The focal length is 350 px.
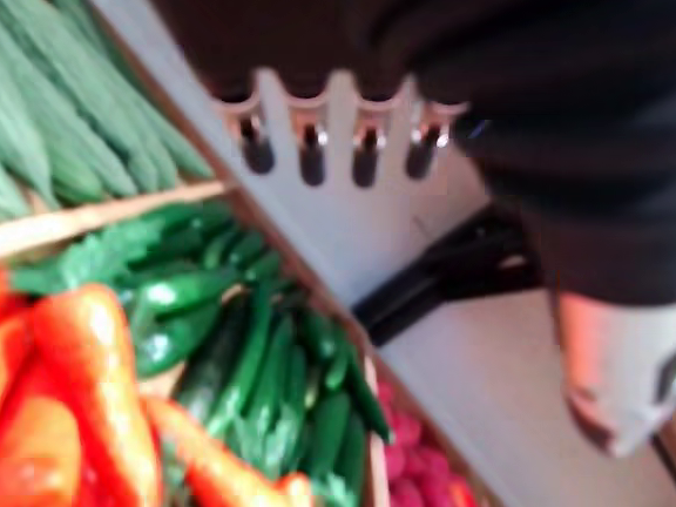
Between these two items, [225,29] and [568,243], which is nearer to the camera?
[225,29]

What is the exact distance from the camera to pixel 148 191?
0.366m

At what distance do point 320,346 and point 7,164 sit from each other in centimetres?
32.2

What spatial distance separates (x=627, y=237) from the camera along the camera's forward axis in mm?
94

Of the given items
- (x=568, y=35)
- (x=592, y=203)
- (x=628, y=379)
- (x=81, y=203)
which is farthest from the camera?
(x=81, y=203)

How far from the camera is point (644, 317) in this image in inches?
4.57

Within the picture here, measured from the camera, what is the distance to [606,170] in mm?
82

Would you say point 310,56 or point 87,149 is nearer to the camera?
point 310,56

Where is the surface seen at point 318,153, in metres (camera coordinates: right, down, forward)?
(-0.009, -0.049, 0.173)

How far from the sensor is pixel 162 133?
1.475ft

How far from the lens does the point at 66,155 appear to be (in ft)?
0.889

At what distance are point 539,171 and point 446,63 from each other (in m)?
0.036

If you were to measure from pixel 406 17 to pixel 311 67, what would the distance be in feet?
0.081

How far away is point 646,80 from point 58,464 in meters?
0.198

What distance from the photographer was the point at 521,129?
8.7cm

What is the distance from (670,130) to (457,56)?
0.151ft

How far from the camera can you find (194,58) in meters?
0.084

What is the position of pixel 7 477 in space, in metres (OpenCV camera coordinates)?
(-0.106, 0.072, 0.112)

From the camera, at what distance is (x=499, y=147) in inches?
3.65

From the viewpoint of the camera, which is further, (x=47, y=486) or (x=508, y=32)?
(x=47, y=486)

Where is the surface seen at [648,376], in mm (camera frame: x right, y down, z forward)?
(127, 50, 141)

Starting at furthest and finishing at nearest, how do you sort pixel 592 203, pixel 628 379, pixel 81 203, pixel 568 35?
pixel 81 203 → pixel 628 379 → pixel 592 203 → pixel 568 35

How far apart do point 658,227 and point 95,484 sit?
8.09 inches
